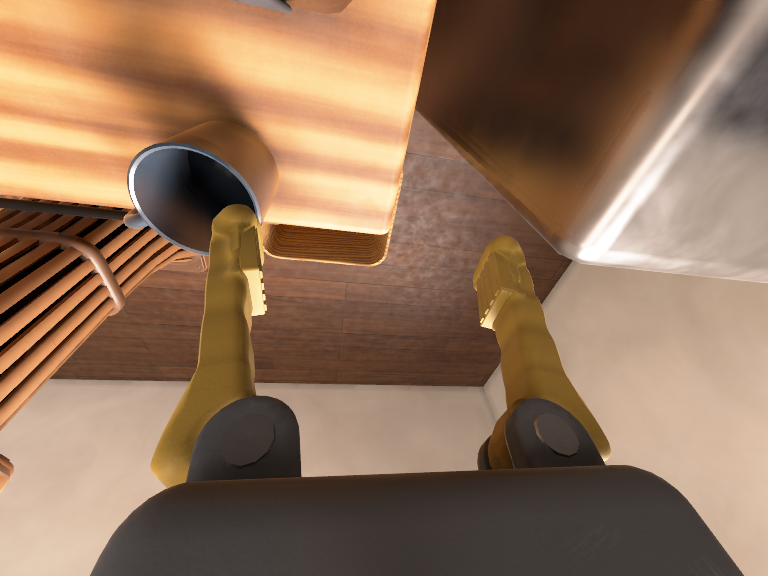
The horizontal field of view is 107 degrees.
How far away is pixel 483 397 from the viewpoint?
7.116 ft

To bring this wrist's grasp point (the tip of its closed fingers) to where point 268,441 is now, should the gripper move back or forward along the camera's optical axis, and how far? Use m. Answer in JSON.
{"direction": "back", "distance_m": 0.082}

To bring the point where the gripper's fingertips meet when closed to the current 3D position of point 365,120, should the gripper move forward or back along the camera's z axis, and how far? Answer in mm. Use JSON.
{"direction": "forward", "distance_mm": 121}

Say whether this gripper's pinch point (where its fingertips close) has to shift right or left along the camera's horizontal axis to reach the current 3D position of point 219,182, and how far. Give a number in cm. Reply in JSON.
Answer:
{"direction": "left", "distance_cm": 15.5}

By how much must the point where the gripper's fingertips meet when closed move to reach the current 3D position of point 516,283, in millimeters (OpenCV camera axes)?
(55, 18, -23)

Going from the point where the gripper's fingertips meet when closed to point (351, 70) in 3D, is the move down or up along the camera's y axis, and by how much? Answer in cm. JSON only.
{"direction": "up", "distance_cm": 15.7}

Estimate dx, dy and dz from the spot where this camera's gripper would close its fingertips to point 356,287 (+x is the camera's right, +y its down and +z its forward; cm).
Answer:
(-14.0, 1.7, 134.9)

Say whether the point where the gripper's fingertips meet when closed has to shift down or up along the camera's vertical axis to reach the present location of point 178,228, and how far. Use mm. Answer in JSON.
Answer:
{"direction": "up", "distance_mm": 29}

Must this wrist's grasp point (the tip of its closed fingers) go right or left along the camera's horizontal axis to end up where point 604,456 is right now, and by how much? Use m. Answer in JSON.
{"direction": "right", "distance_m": 0.054}

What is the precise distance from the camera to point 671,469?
1000 millimetres

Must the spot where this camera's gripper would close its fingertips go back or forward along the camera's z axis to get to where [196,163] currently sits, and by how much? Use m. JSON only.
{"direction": "forward", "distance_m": 0.126}

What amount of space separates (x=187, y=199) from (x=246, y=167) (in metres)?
0.088

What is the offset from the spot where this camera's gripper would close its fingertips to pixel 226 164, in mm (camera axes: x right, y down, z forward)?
(-102, -63, 56)

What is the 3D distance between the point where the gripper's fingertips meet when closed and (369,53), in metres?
0.190

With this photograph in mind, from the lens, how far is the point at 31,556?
1.203 m

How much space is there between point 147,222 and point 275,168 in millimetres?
110

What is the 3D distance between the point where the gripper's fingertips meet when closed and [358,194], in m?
0.183

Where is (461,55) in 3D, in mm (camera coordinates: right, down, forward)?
(145, -434, 532)

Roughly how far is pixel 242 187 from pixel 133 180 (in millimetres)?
94

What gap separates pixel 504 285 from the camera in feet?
0.353
